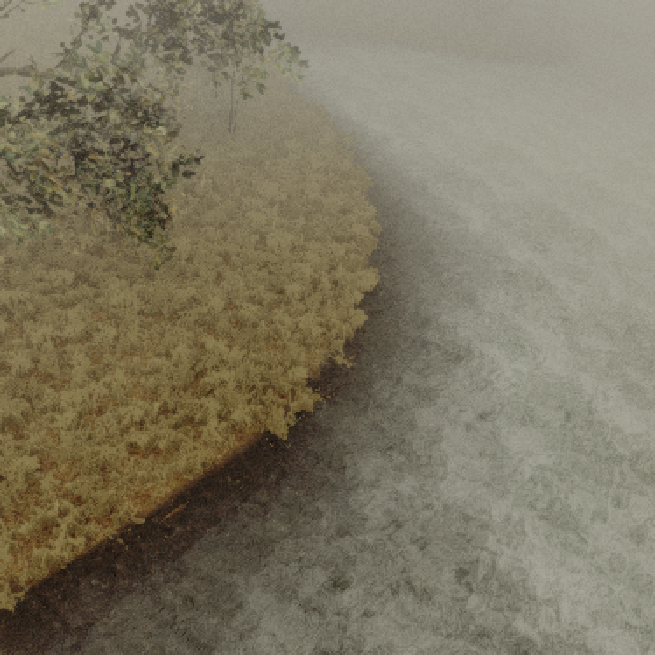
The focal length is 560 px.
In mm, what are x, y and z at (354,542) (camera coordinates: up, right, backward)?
(-3622, 511, -9608)

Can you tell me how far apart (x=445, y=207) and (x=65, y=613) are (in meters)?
16.6

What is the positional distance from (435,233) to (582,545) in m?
11.1

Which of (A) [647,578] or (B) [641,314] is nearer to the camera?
(A) [647,578]

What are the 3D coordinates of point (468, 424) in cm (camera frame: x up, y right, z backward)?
(-211, 312, -1200)

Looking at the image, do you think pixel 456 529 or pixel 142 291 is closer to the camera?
pixel 456 529

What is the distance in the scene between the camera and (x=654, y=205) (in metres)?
23.9

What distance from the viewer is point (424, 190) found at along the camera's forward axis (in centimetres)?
2112

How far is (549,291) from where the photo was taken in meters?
16.7

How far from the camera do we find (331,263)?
1545 cm

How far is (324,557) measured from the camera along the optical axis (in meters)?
9.34

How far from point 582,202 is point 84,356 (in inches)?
792

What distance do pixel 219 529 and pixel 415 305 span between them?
7.98m

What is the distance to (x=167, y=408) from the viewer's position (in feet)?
37.0

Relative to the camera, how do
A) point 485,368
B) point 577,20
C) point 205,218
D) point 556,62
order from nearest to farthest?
1. point 485,368
2. point 205,218
3. point 556,62
4. point 577,20

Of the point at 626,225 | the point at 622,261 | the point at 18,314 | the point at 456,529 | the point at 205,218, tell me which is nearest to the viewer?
the point at 456,529

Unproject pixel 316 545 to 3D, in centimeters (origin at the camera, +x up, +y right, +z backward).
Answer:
(-360, -13, -949)

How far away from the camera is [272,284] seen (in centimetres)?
1466

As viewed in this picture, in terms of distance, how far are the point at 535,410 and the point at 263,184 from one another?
10.7m

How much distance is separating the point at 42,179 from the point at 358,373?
23.6 feet

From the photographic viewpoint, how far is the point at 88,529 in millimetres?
9144

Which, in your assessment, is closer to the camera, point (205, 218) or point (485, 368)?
point (485, 368)
